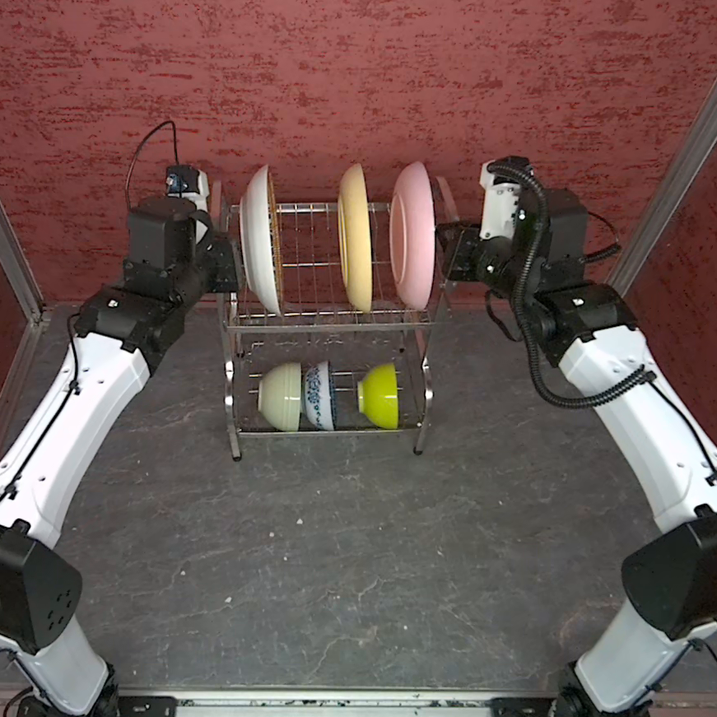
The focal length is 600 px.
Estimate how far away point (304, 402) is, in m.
0.940
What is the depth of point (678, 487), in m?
0.471
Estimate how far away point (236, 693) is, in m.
0.797
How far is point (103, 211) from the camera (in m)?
1.091
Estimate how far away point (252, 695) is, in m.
0.794
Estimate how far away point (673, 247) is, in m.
1.057
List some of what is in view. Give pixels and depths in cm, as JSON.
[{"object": "lime green bowl", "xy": [379, 391], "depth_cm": 93.5}]
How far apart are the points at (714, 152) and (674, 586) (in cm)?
80.0
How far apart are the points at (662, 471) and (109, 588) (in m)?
0.731
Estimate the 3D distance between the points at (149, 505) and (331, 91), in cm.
70.6
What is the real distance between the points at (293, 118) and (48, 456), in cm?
68.5
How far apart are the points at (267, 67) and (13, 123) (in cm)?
42.2
